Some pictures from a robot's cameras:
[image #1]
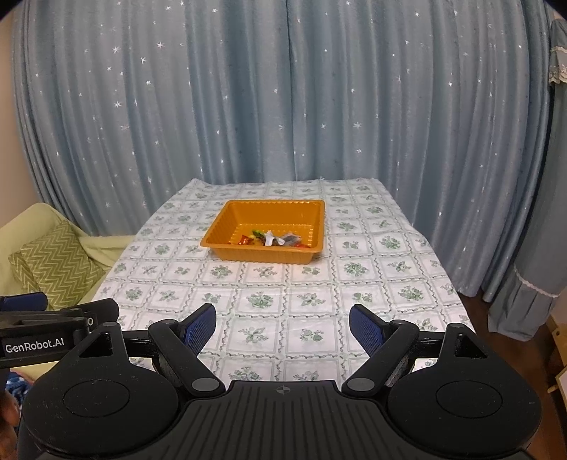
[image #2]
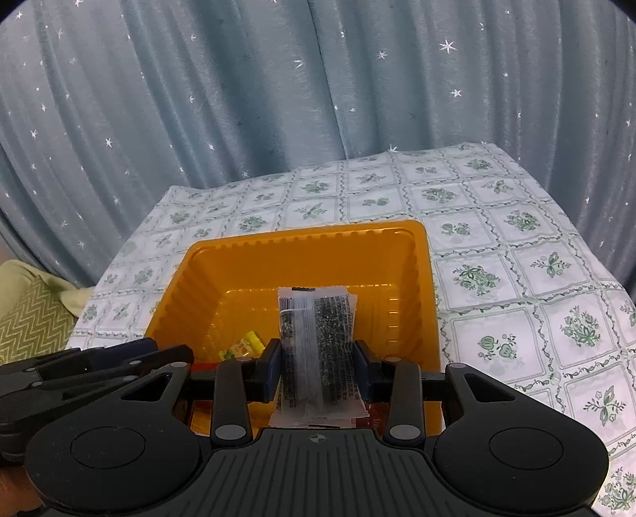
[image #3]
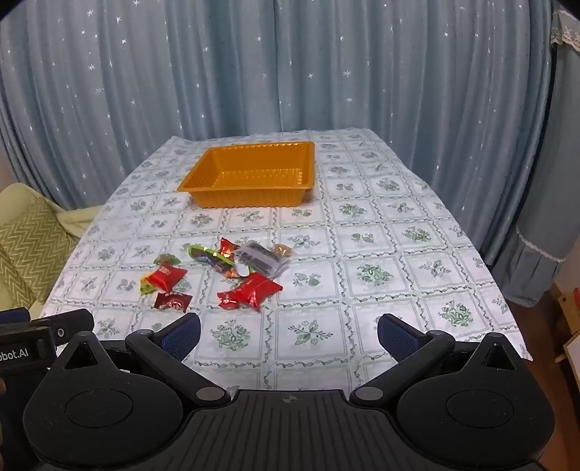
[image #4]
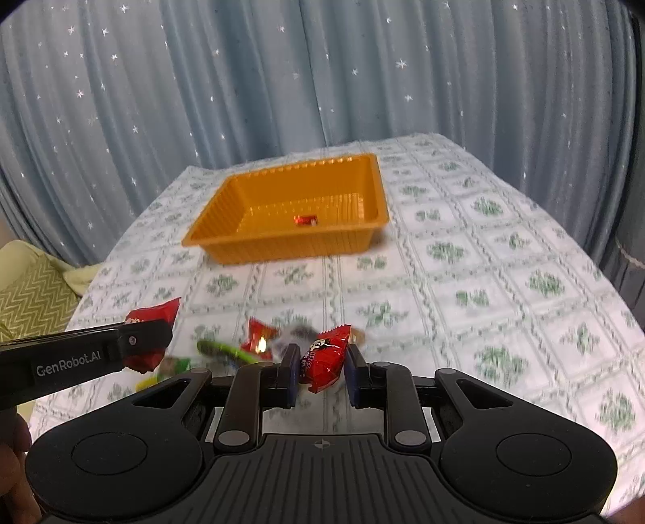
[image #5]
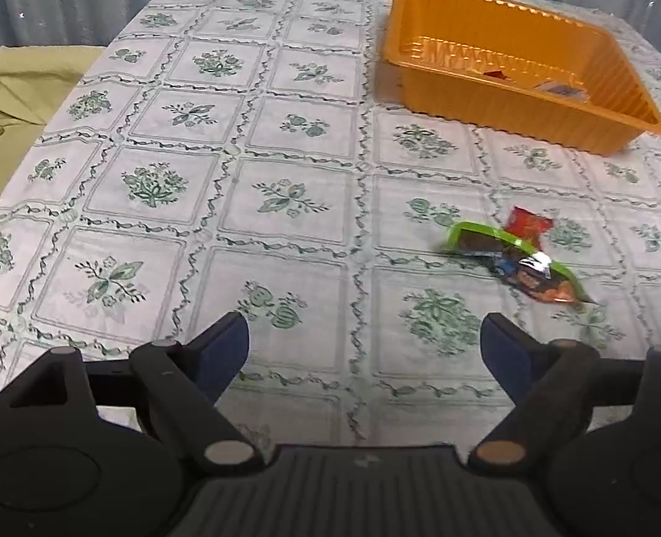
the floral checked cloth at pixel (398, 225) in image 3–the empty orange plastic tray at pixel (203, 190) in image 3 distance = 14.7 inches
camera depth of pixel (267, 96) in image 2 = 20.5 inches
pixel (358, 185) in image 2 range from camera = 19.2 inches
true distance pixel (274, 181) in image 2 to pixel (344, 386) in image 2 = 21.0 inches
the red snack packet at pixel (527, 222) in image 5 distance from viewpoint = 11.9 inches
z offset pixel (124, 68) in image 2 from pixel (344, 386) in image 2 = 12.5 inches
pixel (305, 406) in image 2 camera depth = 5.0 inches
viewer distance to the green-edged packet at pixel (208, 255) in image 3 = 15.8 inches
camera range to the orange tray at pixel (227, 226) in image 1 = 27.4 inches
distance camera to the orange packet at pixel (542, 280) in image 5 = 10.7 inches
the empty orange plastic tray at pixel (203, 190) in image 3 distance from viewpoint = 19.5 inches
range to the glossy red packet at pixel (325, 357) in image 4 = 5.2 inches
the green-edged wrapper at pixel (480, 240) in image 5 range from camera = 10.6 inches
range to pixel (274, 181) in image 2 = 23.3 inches
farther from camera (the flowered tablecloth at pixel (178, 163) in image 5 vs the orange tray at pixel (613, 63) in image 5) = The orange tray
